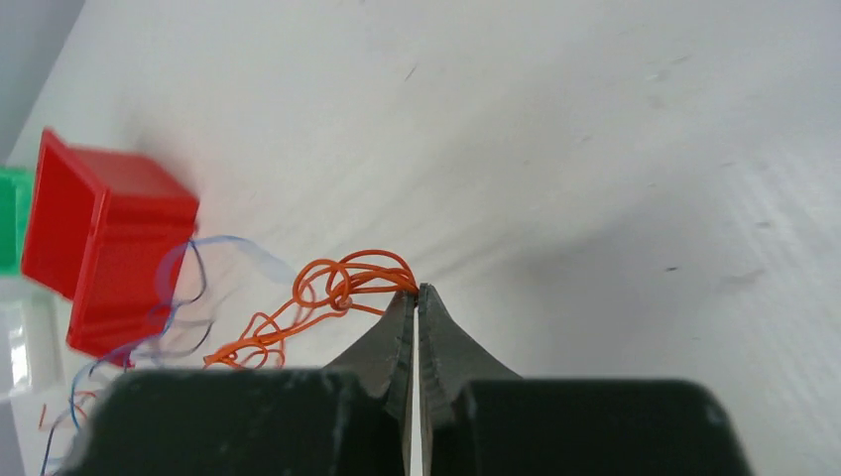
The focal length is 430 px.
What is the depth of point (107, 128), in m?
0.462
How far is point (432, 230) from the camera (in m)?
0.251
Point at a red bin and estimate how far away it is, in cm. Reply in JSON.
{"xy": [112, 217], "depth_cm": 31.1}
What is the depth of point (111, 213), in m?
0.309
